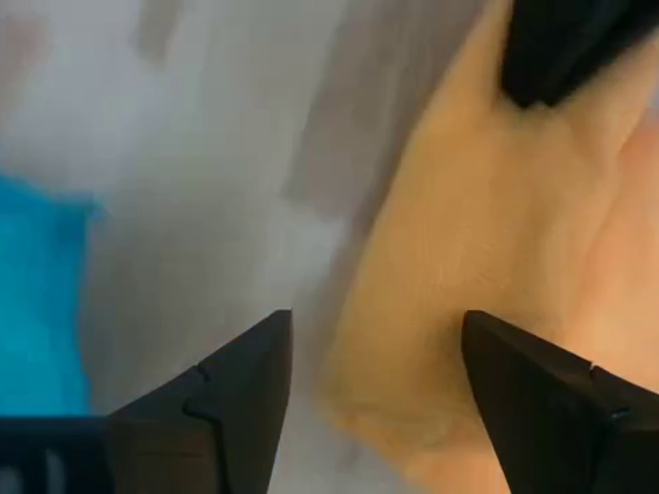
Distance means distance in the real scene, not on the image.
The distance from the spot at pixel 116,117 to the spot at pixel 607,283 is 18 centimetres.
The range from the camera to the spot at pixel 607,283 is 16 centimetres.
The z-distance from the camera to the spot at pixel 655,249 is 17 centimetres.
The spot at pixel 24,168 and the spot at pixel 655,249 are 22 centimetres apart.
